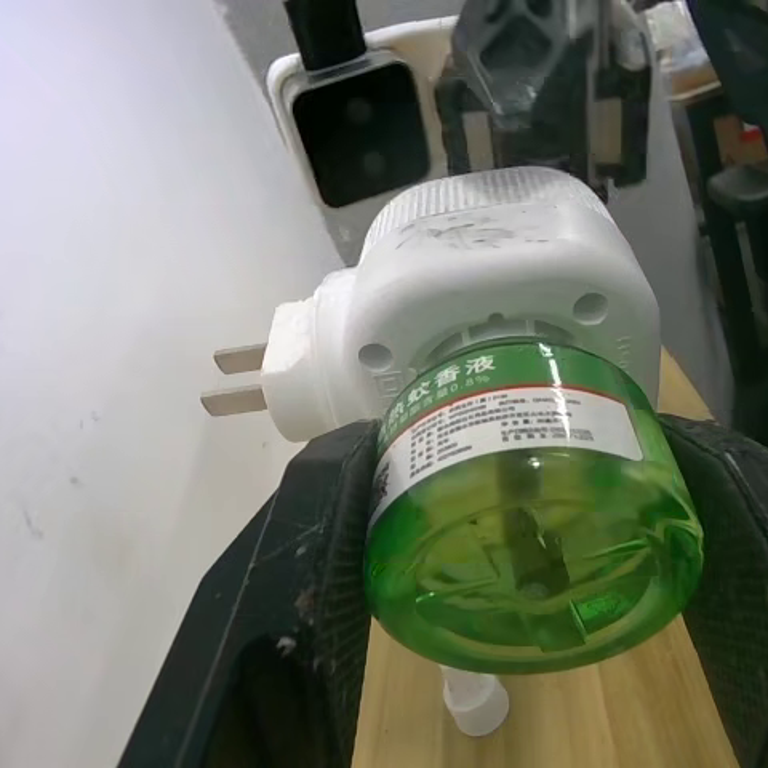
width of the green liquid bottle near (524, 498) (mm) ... 36
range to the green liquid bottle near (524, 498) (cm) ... 7
